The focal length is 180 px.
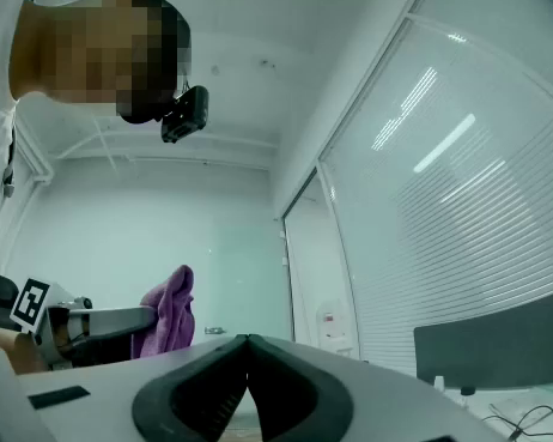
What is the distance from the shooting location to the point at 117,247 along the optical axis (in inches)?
58.00

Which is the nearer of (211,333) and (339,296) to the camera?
(211,333)

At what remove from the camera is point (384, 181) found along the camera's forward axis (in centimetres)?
93.1

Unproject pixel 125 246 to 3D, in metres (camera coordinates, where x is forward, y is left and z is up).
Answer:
(1.512, 1.611, -0.234)

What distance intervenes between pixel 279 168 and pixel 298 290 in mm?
1558

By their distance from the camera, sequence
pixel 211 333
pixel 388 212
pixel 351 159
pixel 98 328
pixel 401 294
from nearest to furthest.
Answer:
pixel 98 328 → pixel 401 294 → pixel 388 212 → pixel 351 159 → pixel 211 333

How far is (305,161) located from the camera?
1738 mm

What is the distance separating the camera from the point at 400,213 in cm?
81.7

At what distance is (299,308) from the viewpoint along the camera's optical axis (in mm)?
2045

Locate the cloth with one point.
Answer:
[169,309]

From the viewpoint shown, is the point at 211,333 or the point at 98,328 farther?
the point at 211,333

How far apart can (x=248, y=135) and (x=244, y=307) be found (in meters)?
2.242

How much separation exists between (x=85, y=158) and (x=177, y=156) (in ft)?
5.073

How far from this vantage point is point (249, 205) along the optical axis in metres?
2.287

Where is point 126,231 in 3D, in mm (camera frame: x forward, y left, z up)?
(1589, 1655, -79)

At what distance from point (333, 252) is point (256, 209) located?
1.064 metres

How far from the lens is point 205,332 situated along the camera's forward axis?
1.406 metres

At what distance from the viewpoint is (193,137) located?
219.7cm
